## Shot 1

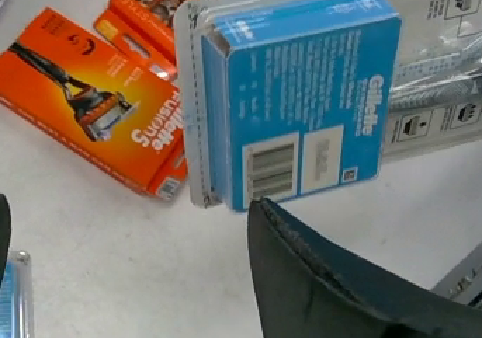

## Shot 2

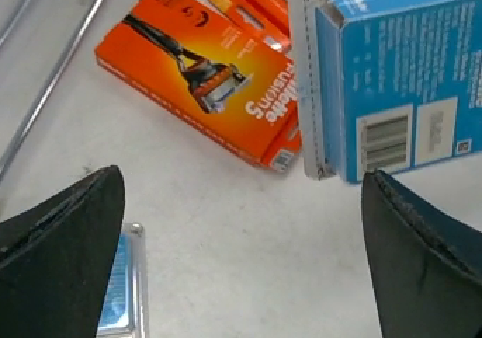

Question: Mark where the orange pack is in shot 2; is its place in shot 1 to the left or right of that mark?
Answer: Left.

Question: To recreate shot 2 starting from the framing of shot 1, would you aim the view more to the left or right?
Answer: Left.

